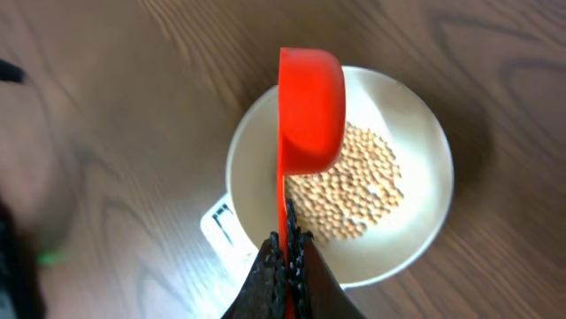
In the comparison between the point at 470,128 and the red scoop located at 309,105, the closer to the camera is the red scoop located at 309,105.
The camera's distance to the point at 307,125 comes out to 11 cm.
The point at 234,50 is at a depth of 38 cm.
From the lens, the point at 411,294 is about 27 cm away.
